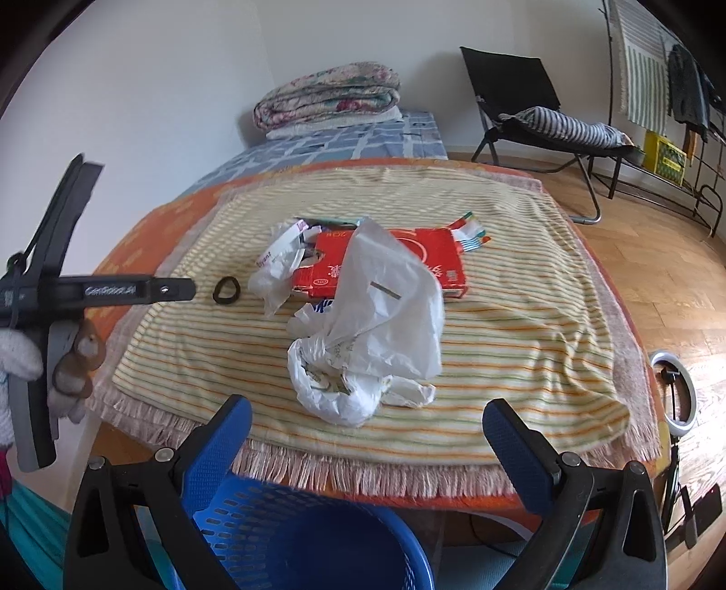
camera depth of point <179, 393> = 21 centimetres
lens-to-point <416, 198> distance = 39 centimetres
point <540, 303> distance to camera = 23 centimetres
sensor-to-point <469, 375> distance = 20 centimetres
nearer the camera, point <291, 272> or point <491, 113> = Point <291, 272>
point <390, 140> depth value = 79 centimetres
